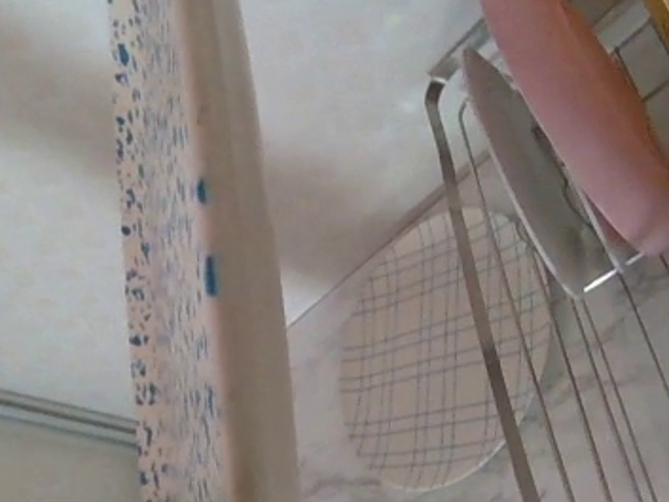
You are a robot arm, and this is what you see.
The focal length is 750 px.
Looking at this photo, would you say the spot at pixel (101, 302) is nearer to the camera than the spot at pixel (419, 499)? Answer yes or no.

no

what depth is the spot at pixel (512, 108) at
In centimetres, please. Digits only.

46.4

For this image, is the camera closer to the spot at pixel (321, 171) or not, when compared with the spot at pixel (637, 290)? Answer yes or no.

no

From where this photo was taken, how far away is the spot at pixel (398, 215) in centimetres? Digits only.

75.1

